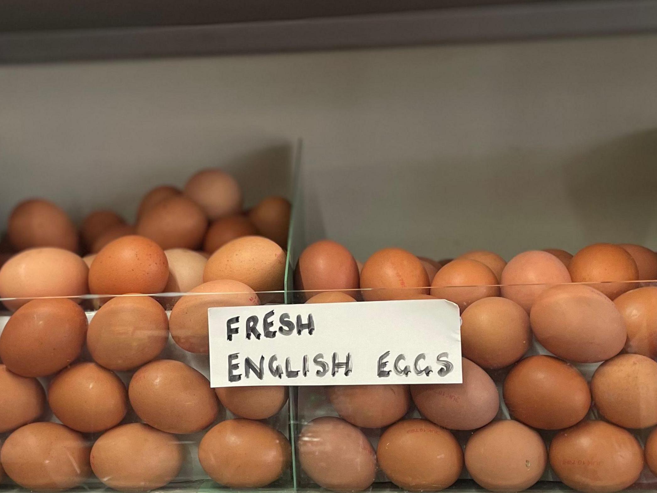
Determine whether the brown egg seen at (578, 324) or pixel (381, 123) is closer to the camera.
The brown egg seen at (578, 324)

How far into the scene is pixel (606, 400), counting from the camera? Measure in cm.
58.0 centimeters

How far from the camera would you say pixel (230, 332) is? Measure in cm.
59.9 centimeters

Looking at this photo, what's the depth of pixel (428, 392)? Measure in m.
0.593 meters

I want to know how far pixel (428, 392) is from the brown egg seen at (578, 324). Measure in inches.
3.7 inches

